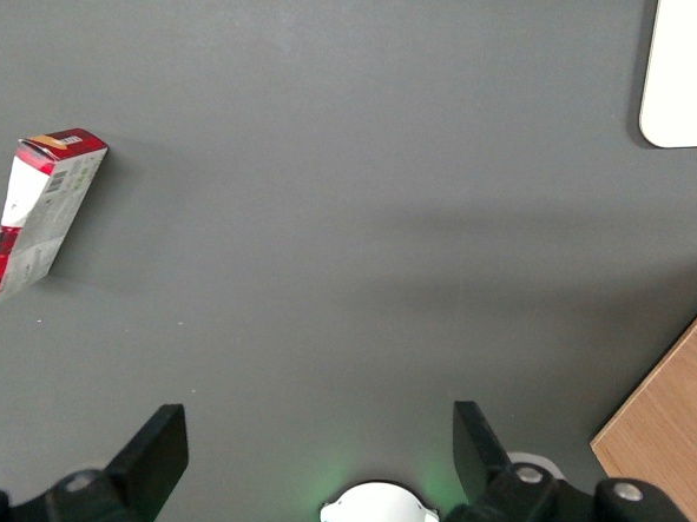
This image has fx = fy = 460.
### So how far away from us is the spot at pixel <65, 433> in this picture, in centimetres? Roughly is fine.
Maybe 72 centimetres.

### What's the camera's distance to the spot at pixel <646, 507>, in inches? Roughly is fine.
Around 4 inches.

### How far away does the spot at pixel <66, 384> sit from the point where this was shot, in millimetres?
The depth is 683 millimetres.

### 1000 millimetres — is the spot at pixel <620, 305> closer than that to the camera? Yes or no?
yes

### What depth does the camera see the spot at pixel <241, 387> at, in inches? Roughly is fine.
Looks like 26 inches.

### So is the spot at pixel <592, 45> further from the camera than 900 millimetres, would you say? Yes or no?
no

